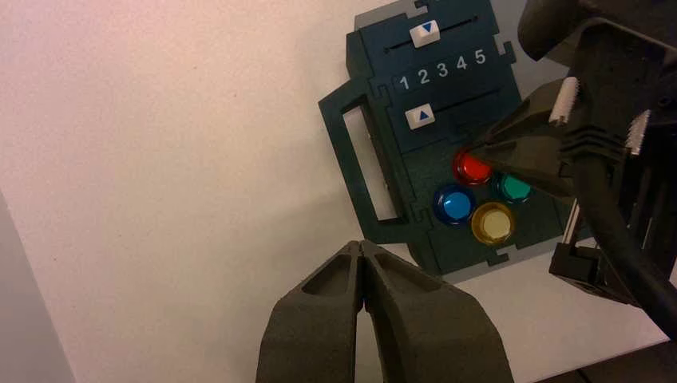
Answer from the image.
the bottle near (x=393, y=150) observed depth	not in the image
range to pixel (x=450, y=115)	26 centimetres
button visible	true
